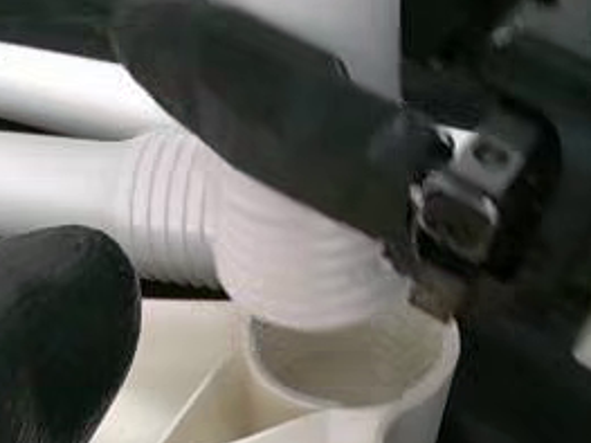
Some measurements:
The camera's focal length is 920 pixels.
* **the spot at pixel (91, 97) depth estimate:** 0.346m
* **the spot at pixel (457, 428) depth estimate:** 0.254m
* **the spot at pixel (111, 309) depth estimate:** 0.093m
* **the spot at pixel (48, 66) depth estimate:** 0.355m
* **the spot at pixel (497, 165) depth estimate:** 0.145m
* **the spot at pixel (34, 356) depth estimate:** 0.074m
